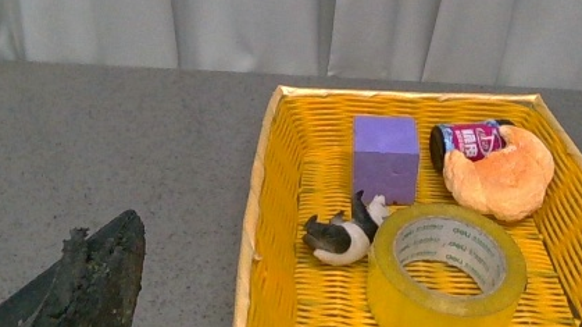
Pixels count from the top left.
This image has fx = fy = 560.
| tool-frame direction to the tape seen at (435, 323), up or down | down |
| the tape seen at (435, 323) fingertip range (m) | 0.290 |
